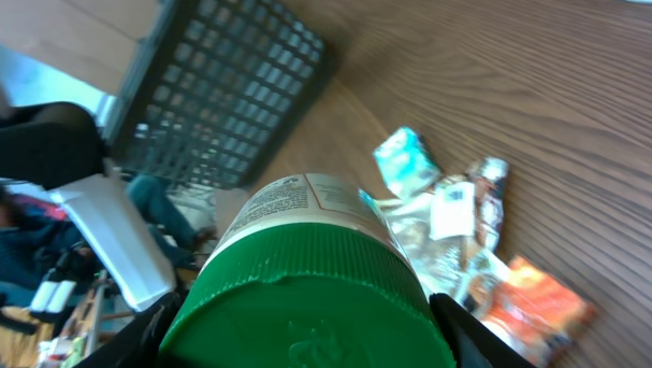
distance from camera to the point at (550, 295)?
24.0 centimetres

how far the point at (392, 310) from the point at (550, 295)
23.0 centimetres

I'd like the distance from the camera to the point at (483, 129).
35.5 centimetres

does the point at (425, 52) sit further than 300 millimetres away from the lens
yes

